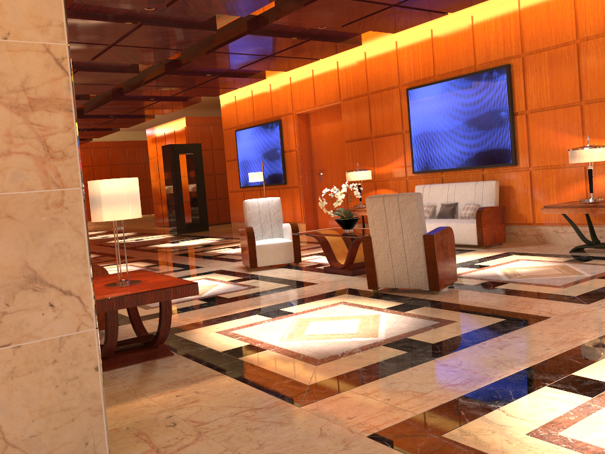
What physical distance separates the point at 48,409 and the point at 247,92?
12.4 m

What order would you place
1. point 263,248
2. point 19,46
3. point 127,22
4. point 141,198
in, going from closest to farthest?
1. point 19,46
2. point 127,22
3. point 263,248
4. point 141,198

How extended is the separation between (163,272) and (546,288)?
5.39m

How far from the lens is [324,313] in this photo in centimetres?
515

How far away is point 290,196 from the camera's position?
13229 mm

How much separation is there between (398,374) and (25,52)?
2505 mm

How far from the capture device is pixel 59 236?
2435 mm

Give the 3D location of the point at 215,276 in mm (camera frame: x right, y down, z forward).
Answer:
(-1147, 654, 7870)

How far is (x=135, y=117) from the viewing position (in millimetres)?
16239

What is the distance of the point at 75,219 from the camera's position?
8.11 feet

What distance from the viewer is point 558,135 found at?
26.3ft

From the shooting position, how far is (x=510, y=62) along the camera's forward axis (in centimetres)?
845

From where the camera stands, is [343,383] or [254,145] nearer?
[343,383]

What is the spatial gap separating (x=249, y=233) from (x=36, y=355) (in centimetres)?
567

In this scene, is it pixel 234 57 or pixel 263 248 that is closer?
pixel 263 248

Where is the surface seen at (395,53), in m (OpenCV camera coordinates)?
(1.61, -3.00, 10.21)

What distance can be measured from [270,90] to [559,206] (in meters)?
7.85

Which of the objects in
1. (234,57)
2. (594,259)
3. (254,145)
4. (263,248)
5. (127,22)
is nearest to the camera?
(594,259)

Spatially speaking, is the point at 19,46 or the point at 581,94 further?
the point at 581,94

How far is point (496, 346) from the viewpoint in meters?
3.80

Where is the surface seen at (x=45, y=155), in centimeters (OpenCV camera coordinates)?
(-104, -29, 240)

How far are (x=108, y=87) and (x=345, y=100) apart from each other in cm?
457

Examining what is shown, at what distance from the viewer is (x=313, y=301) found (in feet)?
18.7
